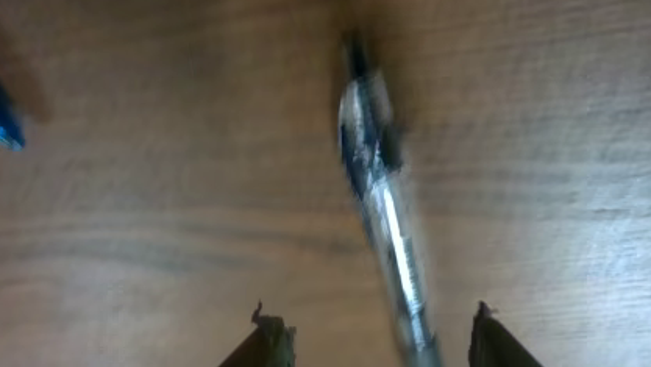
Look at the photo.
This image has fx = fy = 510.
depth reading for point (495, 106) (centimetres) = 12
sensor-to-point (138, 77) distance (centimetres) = 13
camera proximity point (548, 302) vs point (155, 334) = point (548, 302)
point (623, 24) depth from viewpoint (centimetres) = 10
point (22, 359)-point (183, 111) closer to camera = point (183, 111)
